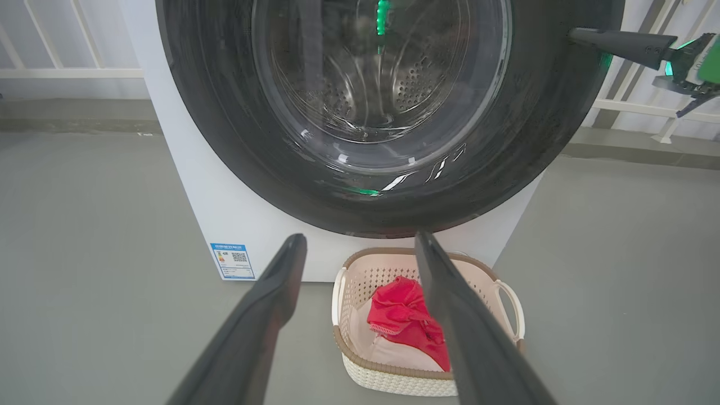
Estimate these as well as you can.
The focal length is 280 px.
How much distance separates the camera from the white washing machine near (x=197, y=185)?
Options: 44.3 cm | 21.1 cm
44.3 cm

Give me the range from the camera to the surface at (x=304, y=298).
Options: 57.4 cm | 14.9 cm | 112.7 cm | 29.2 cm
57.4 cm

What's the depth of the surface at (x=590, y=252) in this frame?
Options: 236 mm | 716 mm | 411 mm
716 mm

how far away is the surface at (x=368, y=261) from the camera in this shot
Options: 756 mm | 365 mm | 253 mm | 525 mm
525 mm

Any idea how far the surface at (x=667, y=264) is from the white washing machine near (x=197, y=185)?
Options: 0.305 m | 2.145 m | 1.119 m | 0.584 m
1.119 m

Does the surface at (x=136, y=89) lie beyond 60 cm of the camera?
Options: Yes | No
Yes

